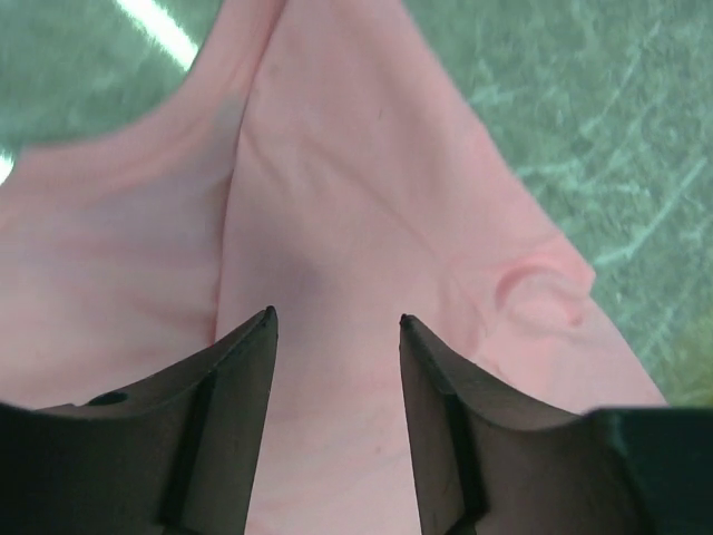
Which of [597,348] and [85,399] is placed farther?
[597,348]

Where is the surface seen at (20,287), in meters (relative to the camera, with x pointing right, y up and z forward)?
(-0.137, -0.007, 0.176)

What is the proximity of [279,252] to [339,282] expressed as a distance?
3.9 cm

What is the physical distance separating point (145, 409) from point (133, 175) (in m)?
0.140

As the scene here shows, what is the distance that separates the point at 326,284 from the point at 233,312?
0.051 meters

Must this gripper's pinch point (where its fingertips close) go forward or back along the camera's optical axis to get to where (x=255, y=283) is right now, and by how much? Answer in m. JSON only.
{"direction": "forward", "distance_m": 0.069}

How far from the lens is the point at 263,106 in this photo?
18.9 centimetres

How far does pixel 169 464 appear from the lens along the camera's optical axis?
0.065m

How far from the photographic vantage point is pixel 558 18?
0.242 m

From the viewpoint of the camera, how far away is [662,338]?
418mm

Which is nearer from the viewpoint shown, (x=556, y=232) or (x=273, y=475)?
(x=273, y=475)

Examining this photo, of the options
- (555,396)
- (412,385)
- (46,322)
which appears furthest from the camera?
(555,396)

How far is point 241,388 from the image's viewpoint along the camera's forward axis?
0.339 feet

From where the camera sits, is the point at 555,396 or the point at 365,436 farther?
the point at 555,396

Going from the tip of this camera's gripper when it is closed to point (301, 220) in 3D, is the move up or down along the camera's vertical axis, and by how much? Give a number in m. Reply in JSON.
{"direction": "up", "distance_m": 0.042}

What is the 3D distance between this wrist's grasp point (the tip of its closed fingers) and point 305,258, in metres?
0.081

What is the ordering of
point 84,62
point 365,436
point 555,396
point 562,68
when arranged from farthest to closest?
point 555,396 → point 365,436 → point 562,68 → point 84,62

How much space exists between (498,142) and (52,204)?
22.5 cm

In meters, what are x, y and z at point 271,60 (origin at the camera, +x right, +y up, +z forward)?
(-0.035, 0.089, 0.184)

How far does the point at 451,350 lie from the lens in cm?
10.8

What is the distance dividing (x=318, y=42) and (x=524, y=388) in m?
0.282

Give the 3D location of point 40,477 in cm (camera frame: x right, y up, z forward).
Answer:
(-3.2, -2.1, 4.4)

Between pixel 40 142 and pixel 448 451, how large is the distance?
0.182m

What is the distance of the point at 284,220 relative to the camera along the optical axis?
0.696 ft

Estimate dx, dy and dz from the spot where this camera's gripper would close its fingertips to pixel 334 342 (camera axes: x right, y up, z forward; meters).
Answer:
(-0.006, -0.024, 0.104)

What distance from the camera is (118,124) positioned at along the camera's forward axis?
17.3 centimetres

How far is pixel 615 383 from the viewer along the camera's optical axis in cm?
39.9
